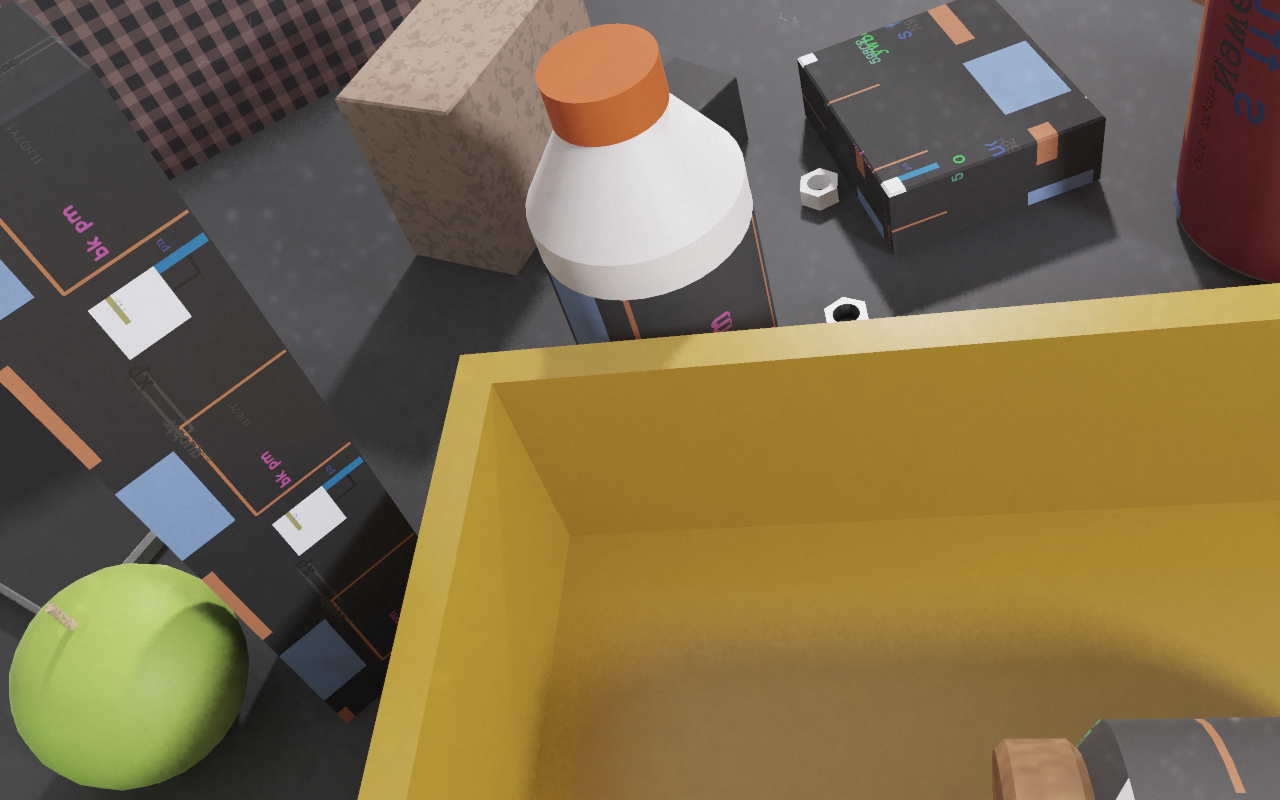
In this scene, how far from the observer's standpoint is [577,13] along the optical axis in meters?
0.423

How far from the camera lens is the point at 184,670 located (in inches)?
11.87

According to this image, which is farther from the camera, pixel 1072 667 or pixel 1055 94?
pixel 1055 94

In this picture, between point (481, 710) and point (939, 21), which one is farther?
point (939, 21)

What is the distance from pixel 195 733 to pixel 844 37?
34.5cm

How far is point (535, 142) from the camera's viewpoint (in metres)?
0.418

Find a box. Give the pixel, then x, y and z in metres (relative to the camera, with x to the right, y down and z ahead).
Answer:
[460, 123], at (-0.057, -0.088, 0.378)

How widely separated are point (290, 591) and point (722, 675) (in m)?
0.112

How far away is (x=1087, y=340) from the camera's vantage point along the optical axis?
263 mm

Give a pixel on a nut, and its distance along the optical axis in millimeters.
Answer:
(816, 183), 417 millimeters

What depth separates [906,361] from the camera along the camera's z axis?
10.76 inches

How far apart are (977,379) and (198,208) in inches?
13.93

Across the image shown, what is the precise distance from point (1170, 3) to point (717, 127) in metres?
0.234

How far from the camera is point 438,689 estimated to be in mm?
248

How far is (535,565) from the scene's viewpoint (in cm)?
31.5

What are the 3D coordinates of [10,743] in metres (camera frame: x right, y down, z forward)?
(-0.187, 0.102, 0.350)

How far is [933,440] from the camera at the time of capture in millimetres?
296

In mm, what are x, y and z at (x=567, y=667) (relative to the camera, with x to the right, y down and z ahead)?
(-20, 73, 321)

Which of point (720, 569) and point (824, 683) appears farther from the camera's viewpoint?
point (720, 569)
